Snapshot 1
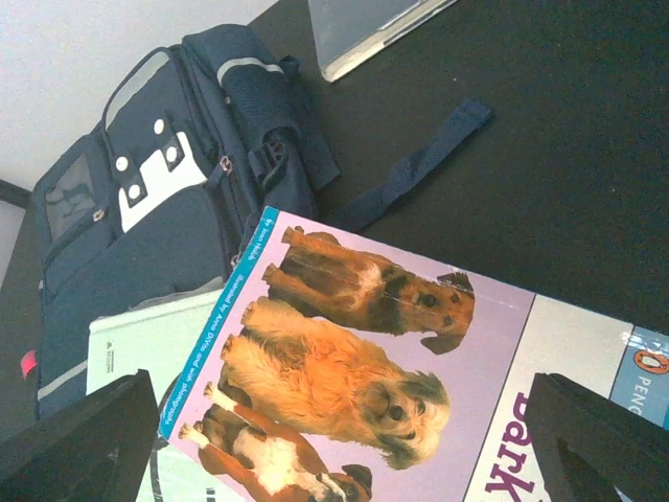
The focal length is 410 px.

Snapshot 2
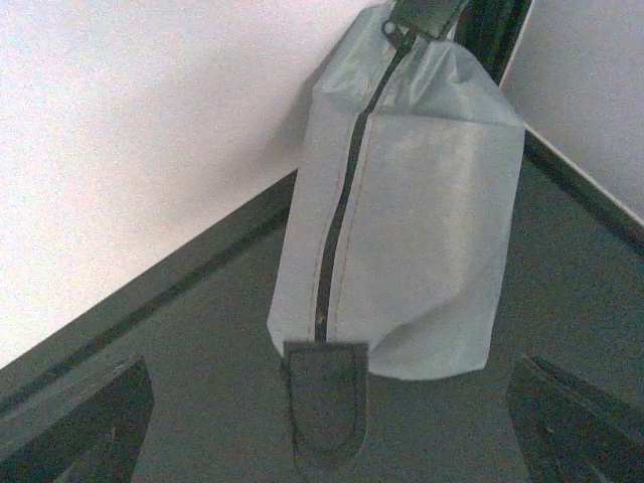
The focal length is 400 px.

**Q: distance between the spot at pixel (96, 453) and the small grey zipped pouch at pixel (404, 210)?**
123mm.

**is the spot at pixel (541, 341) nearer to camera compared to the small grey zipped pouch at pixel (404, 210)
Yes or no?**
No.

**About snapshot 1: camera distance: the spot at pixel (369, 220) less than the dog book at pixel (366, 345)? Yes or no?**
No.

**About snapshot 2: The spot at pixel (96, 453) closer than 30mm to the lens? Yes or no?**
No.

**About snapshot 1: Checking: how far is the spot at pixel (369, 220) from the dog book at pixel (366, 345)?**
105mm.

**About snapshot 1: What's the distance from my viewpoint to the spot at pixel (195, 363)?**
242mm.

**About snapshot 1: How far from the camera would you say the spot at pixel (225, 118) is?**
345mm.

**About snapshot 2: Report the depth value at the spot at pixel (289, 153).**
249mm.

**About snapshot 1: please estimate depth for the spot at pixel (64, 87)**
620mm.

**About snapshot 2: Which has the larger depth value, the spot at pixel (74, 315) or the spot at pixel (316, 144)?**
The spot at pixel (74, 315).

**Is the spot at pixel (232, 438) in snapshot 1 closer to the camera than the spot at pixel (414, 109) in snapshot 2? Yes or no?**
No.

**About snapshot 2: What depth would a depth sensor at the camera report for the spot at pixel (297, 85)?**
210mm.

